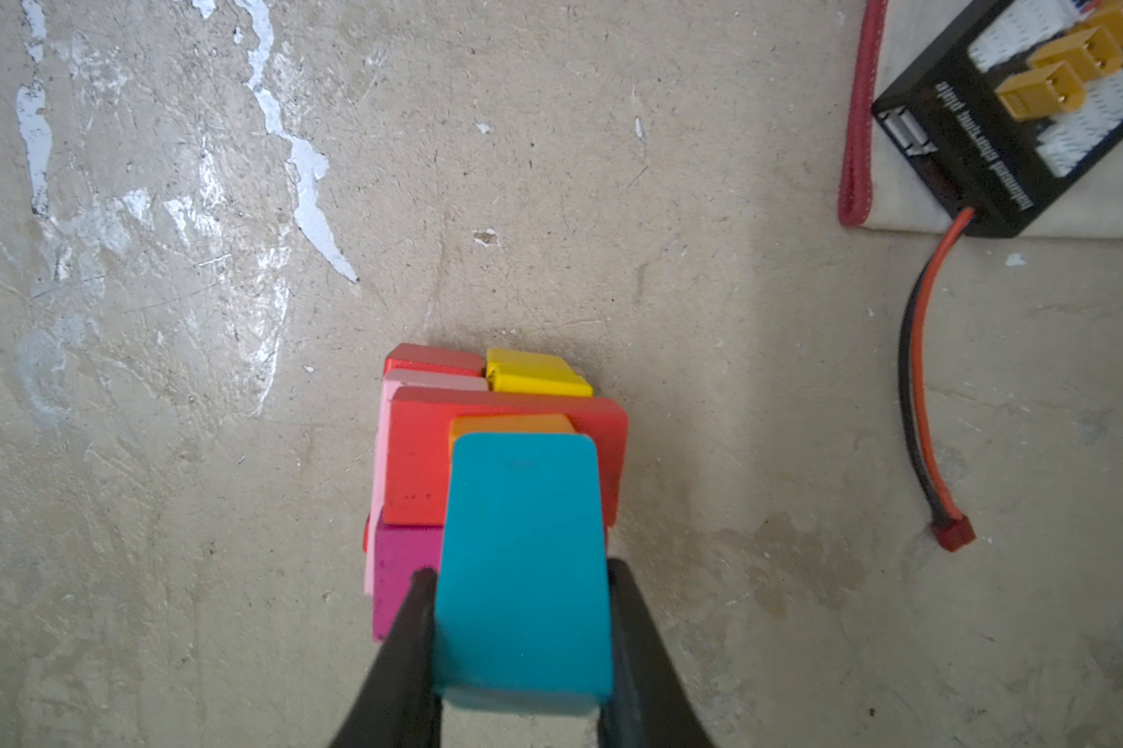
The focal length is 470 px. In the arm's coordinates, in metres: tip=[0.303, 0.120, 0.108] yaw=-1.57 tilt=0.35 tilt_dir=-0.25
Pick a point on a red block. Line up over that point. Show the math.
Red block: pixel (426, 410)
Where the gripper would land: (501, 597)
Gap right in the image ≈ -0.016 m
Gap up in the image ≈ 0.029 m
Image right, in the arm's axes = (cos(yaw), sin(yaw)) = (cos(-1.57), sin(-1.57)) = (0.001, -1.000)
Image up, in the arm's axes = (-sin(yaw), cos(yaw)) = (1.000, 0.001)
Move = gap right × image right + gap up × image up = -0.016 × (0.001, -1.000) + 0.029 × (1.000, 0.001) = (0.029, 0.016) m
Target = tip + move = (0.303, 0.120) + (0.029, 0.016) = (0.332, 0.136) m
Distance to move = √(0.029² + 0.016²) = 0.033 m
Lined up already (within 0.02 m)? 0.033 ≥ 0.02, so no
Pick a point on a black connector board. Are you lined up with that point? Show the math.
Black connector board: pixel (978, 154)
Where the gripper would land: (501, 597)
Gap right in the image ≈ 0.177 m
Gap up in the image ≈ 0.098 m
Image right, in the arm's axes = (cos(yaw), sin(yaw)) = (cos(-1.57), sin(-1.57)) = (0.001, -1.000)
Image up, in the arm's axes = (-sin(yaw), cos(yaw)) = (1.000, 0.001)
Move = gap right × image right + gap up × image up = 0.177 × (0.001, -1.000) + 0.098 × (1.000, 0.001) = (0.098, -0.177) m
Target = tip + move = (0.303, 0.120) + (0.098, -0.177) = (0.401, -0.057) m
Distance to move = √(0.098² + (-0.177)²) = 0.202 m
Lined up (within 0.02 m)? 0.202 ≥ 0.02, so no
